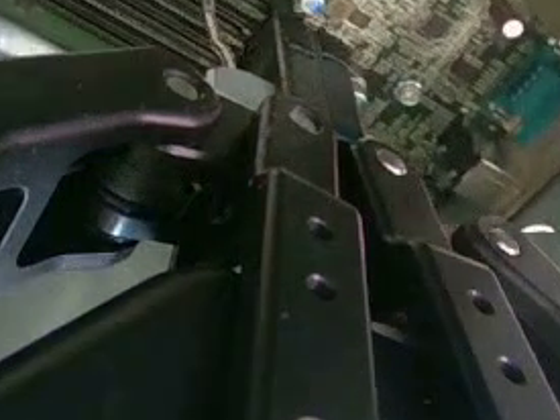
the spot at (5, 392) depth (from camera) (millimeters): 65
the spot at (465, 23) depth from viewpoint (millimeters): 221
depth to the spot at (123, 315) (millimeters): 78
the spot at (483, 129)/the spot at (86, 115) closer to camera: spot at (86, 115)
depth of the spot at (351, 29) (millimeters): 220
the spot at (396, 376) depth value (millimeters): 89
